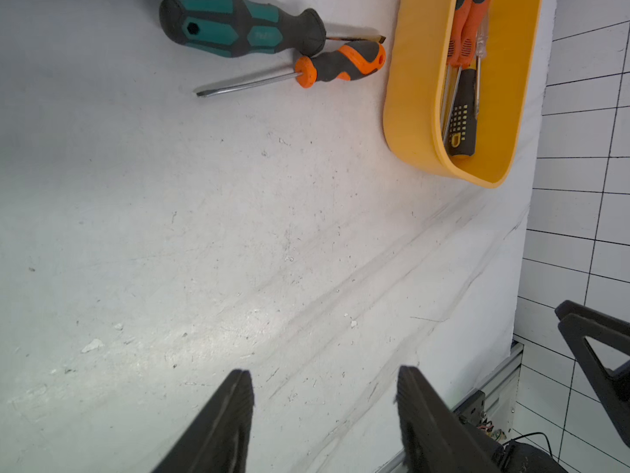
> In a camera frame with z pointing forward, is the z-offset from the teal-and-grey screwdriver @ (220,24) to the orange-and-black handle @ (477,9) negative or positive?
Positive
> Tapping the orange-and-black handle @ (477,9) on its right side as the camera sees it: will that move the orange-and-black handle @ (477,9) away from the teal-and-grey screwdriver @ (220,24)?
No
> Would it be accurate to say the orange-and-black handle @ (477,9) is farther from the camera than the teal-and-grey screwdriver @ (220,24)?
Yes
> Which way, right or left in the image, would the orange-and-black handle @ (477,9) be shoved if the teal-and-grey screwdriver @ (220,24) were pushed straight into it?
Right
